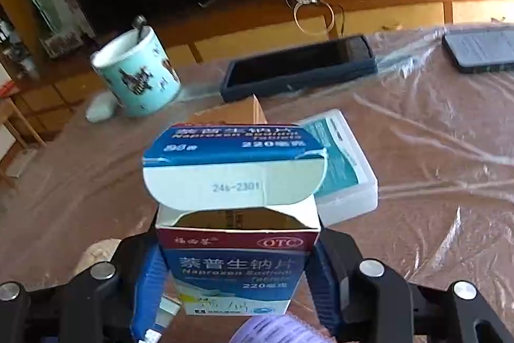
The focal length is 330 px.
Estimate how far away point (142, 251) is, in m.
0.085
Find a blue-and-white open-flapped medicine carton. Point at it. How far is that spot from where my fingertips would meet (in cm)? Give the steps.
Where the fingertips would meet: pixel (239, 220), depth ≈ 12.9 cm
Blue-and-white open-flapped medicine carton: pixel (236, 219), depth ≈ 8.6 cm
Forward = object depth - fingertip depth = 8.6 - 12.9 = -4.3 cm
Right of the fingertips ≈ -0.1 cm
Down from the fingertips ≈ -1.2 cm
Distance = √(forward² + right² + down²) = √((-4.3)² + (-0.1)² + (-1.2)²) = 4.5 cm
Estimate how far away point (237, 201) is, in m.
0.084
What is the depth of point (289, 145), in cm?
8.5
